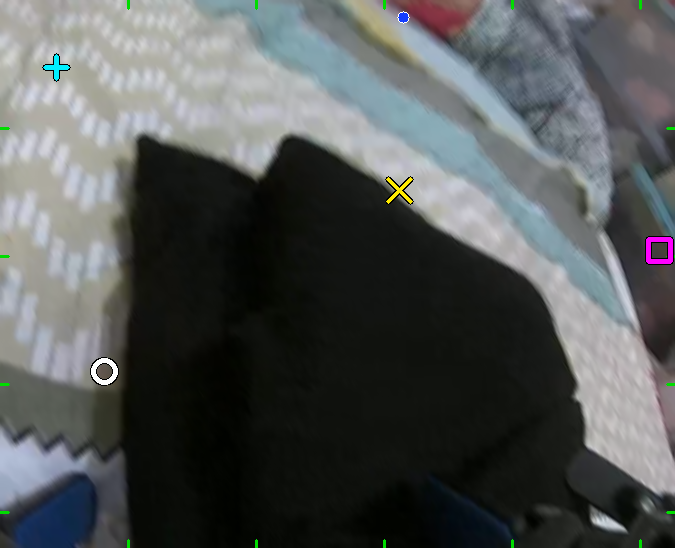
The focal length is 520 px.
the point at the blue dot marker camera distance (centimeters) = 59.4
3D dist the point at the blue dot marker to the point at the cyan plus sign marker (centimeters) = 51.5
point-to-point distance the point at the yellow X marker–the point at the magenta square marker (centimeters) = 80.7
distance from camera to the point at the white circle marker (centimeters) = 14.0
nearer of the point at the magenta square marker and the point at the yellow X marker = point at the yellow X marker
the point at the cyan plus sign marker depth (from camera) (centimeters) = 18.2
